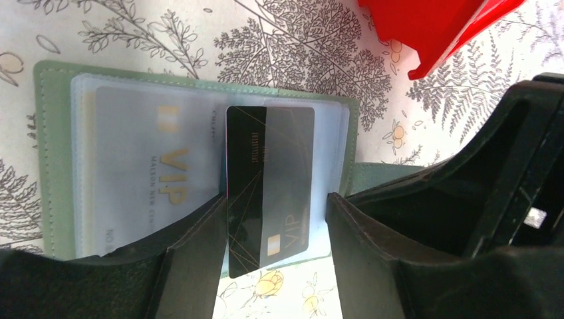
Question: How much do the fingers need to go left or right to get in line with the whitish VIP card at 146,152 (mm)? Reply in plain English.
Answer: Maybe 60 millimetres left.

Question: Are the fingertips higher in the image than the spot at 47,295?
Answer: Yes.

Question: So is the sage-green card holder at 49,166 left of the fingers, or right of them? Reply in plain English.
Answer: Going by the photo, left.

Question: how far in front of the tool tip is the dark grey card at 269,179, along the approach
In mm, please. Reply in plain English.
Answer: 9 millimetres or so.

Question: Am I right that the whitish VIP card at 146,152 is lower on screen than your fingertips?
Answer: No.

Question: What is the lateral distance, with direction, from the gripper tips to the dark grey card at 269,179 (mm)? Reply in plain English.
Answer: It comes to 5 millimetres left.

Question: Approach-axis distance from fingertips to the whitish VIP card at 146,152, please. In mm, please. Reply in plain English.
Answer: 5 millimetres forward.

